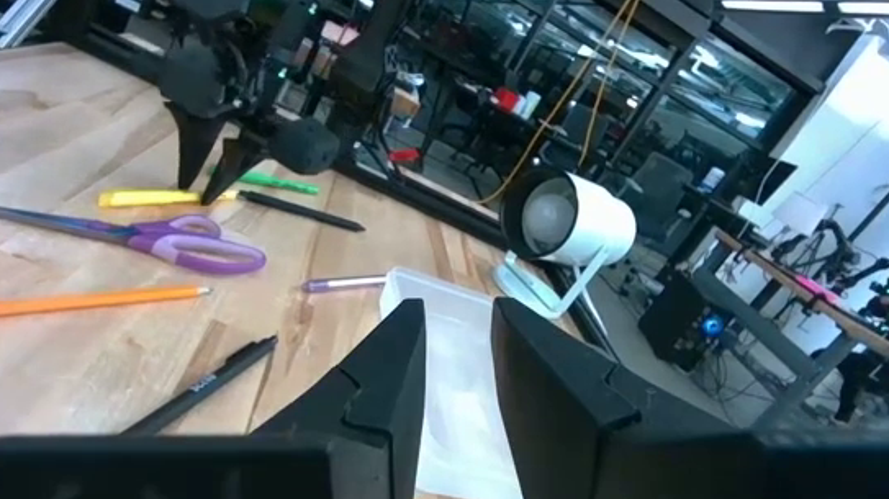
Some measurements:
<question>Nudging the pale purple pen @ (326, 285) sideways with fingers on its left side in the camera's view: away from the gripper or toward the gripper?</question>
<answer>toward the gripper</answer>
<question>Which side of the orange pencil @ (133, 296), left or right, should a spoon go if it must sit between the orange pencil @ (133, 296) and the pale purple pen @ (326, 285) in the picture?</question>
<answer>right</answer>
